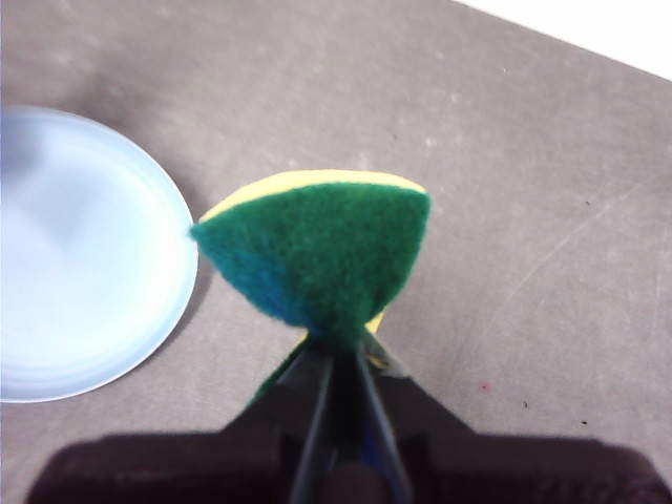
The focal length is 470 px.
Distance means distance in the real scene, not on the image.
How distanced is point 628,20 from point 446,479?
0.766m

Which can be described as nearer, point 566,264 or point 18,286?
point 18,286

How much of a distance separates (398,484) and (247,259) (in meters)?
0.068

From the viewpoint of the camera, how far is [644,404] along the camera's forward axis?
42.2 centimetres

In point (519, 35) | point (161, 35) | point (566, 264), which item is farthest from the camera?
point (519, 35)

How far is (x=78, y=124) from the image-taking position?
0.429 metres

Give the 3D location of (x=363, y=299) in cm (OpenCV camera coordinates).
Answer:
(0.5, 1.3, 12.1)

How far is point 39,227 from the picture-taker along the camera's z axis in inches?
15.03

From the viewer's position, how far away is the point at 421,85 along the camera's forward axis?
572 mm

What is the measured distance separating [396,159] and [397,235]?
0.394m

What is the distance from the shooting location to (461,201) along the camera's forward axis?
495 mm

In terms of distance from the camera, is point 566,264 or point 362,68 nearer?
point 566,264

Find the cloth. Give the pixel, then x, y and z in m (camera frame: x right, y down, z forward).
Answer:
[320,253], at (-0.006, 0.001, 0.117)

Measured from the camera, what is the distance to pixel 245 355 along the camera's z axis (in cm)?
37.5

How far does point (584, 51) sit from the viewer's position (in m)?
0.680

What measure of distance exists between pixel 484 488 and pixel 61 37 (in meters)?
0.591

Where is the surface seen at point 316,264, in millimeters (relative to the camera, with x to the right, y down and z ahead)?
(-7, 3, 117)

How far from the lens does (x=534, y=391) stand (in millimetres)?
407
